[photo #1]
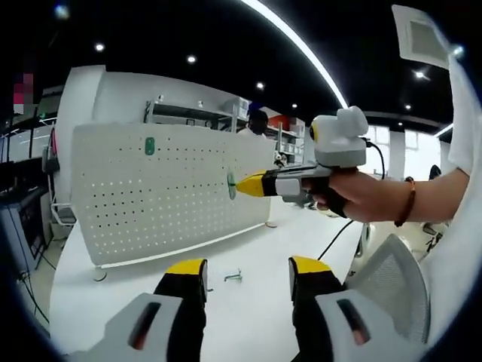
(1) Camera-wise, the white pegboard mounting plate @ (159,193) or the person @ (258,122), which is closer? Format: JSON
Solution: {"result": "white pegboard mounting plate"}
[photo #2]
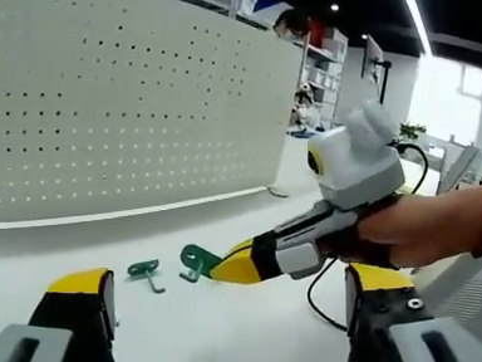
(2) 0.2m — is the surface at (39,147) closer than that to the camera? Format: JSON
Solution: {"result": false}
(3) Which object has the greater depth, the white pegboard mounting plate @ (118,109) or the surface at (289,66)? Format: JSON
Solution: {"result": "surface at (289,66)"}
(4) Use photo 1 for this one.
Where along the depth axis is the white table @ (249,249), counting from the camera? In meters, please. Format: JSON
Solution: {"result_m": 0.50}
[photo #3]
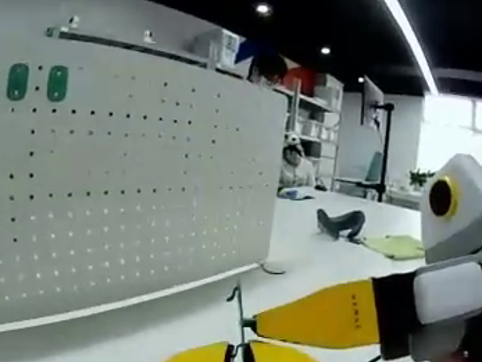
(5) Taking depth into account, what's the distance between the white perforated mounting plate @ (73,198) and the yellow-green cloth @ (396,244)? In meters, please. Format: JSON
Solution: {"result_m": 0.91}
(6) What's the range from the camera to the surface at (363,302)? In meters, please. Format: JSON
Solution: {"result_m": 0.10}
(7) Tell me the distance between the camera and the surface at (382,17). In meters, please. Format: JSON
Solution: {"result_m": 3.13}
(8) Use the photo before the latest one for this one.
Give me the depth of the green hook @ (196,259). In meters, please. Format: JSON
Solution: {"result_m": 0.23}
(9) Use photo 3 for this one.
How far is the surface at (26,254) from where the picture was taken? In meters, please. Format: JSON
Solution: {"result_m": 0.29}
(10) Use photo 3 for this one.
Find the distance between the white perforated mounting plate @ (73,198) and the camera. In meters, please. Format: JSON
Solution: {"result_m": 0.33}
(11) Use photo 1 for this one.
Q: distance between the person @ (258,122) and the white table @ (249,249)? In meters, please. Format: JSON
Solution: {"result_m": 1.62}
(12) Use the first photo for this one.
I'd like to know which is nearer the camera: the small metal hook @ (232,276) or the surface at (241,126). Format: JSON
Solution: {"result": "small metal hook @ (232,276)"}
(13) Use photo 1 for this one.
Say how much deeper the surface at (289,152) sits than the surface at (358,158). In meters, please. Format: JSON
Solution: {"result_m": 4.19}
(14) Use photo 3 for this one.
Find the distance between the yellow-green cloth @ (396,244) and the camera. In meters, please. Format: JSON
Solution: {"result_m": 0.85}
